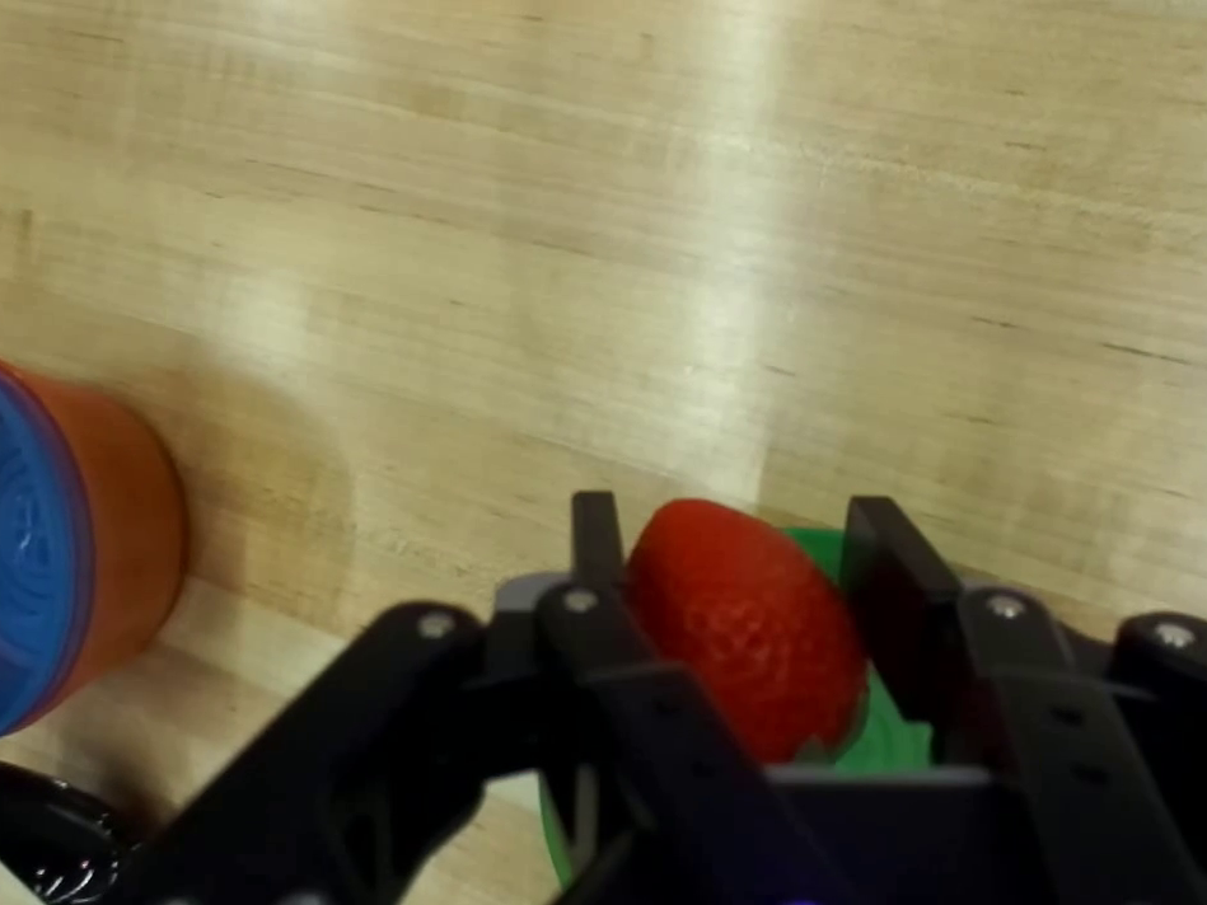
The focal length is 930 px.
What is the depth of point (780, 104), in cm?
23.6
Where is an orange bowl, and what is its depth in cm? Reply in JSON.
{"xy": [137, 520], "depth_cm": 28.1}
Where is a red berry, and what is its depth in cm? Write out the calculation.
Position in the image: (748, 631)
Opposite edges: (655, 515), (846, 731)
Size in the image = √((846 - 655)² + (731 - 515)²) = 288 px
Real size ≈ 4.9 cm
Distance from the camera = focal length · real size / size in the image = 930 · 4.9 / 288 = 15.8 cm
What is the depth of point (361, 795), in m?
0.09
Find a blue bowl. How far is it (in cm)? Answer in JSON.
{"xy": [12, 534], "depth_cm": 31.6}
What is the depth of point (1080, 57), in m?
0.21
